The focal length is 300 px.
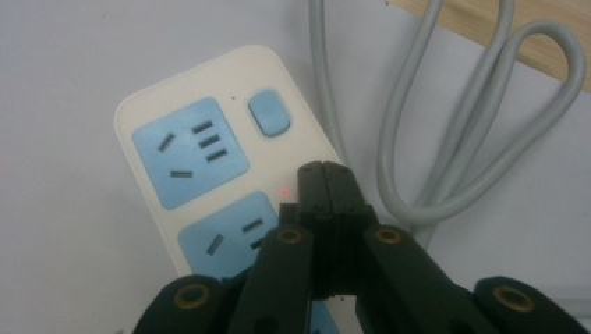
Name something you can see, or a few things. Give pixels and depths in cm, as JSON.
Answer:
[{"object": "small red indicator light", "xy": [285, 189], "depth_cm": 11.0}, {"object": "blue rocker switch", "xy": [269, 113], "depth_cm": 11.5}, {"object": "white power strip", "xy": [211, 167], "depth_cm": 11.3}]

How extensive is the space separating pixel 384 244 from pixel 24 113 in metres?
0.174

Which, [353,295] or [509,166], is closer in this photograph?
[353,295]

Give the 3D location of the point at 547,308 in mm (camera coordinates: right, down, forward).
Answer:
(43, 24, 52)

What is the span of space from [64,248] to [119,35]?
0.354ft

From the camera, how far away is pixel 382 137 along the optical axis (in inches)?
5.26

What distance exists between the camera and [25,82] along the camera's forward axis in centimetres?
14.8

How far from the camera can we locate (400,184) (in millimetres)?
150

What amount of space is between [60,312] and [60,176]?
0.059 m

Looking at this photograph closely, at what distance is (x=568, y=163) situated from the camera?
157 mm

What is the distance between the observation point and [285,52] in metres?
0.161

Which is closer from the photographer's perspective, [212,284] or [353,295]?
[212,284]

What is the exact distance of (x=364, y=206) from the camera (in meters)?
0.079

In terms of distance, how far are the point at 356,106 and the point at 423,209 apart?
0.064 m

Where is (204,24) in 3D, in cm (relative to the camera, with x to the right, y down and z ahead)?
(-4.9, -7.6, 16.2)

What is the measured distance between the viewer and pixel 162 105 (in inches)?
4.67

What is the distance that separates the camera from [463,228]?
5.71 inches

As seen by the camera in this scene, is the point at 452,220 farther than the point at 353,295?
Yes
